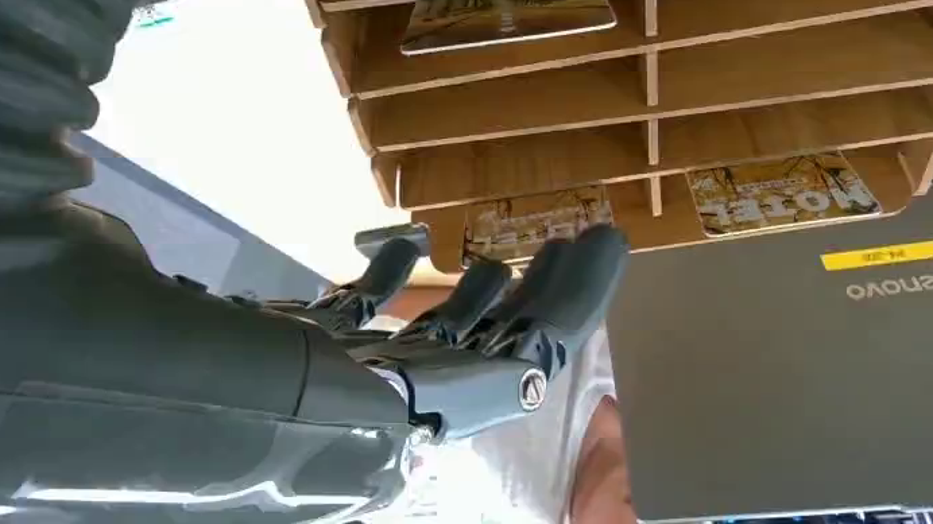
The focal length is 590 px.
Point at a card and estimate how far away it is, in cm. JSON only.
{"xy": [766, 194], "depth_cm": 19.7}
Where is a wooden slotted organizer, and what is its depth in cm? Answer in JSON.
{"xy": [496, 119], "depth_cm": 20.9}
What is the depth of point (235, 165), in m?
0.418
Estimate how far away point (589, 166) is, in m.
0.223
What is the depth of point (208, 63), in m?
0.316
